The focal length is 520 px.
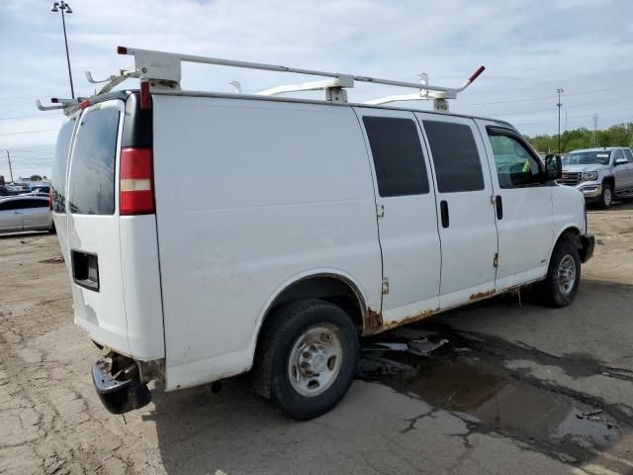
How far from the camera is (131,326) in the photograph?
2893mm

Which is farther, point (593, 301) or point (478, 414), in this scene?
point (593, 301)

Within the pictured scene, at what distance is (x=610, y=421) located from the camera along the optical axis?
11.4 ft

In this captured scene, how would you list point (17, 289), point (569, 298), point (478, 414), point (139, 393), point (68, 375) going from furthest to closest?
point (17, 289), point (569, 298), point (68, 375), point (478, 414), point (139, 393)

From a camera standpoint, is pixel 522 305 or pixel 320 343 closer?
pixel 320 343

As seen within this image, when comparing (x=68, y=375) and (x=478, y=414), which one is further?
(x=68, y=375)

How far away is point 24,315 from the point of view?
22.8ft

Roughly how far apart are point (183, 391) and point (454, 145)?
3148 millimetres

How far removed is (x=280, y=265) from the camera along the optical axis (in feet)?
10.9

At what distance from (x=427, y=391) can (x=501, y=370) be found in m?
0.79

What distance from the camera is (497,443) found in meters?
3.21

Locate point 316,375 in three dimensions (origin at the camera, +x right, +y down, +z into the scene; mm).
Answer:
(3, 969, 3631)

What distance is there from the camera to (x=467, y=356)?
4.70 m

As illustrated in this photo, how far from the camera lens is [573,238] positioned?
20.0 ft

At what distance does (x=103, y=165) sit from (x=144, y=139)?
15.5 inches

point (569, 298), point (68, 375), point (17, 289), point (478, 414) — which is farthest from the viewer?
point (17, 289)

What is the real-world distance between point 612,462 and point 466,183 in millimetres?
2479

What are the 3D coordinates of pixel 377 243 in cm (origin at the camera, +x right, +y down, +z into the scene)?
(45, 5, 386)

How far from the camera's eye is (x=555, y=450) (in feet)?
10.3

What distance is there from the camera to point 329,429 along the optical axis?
3.46 metres

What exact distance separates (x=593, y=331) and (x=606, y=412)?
1.86 metres

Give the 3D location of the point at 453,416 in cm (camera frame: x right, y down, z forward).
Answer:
(95, 124, 359)

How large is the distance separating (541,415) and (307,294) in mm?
1821
